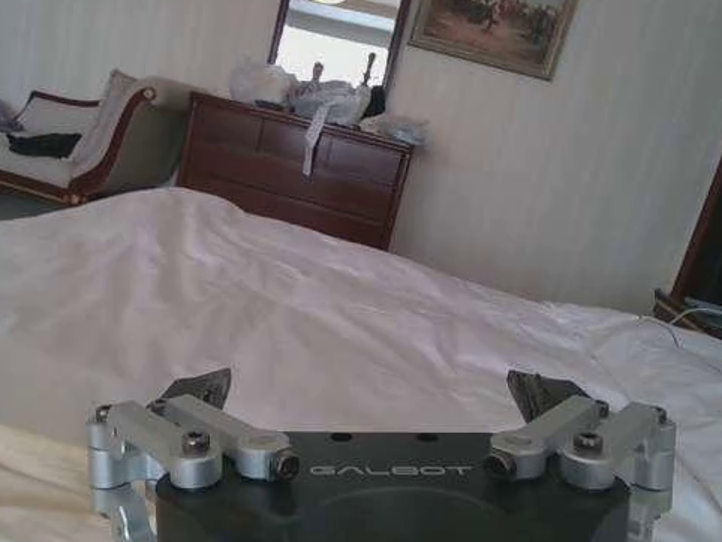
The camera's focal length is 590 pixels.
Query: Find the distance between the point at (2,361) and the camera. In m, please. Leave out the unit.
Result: 0.52
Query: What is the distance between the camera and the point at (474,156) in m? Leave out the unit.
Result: 3.32
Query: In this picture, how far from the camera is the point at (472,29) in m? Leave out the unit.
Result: 3.17
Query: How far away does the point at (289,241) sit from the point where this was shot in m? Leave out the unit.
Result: 1.34
